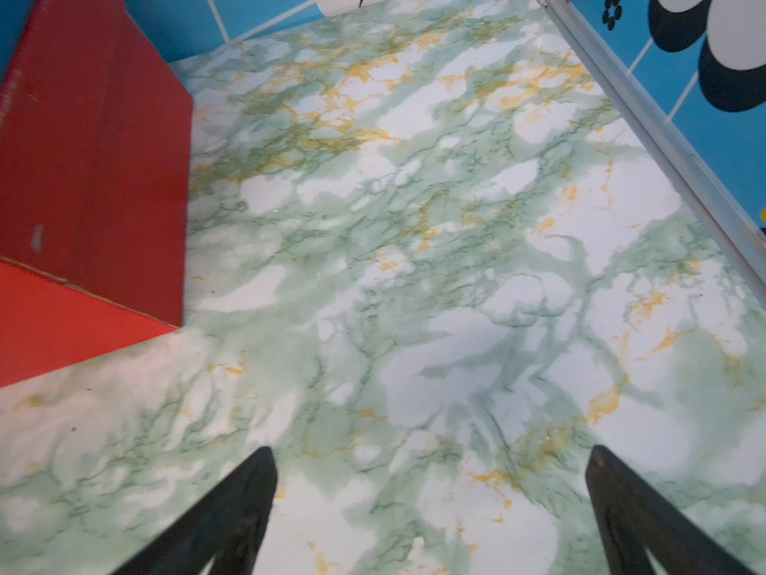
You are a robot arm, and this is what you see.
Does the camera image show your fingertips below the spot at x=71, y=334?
Yes

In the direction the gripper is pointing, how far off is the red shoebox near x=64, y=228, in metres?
About 0.092m

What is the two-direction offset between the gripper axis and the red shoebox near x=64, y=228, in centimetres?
Left 18.3cm / up 3.8cm

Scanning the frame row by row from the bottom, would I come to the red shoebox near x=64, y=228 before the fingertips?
No

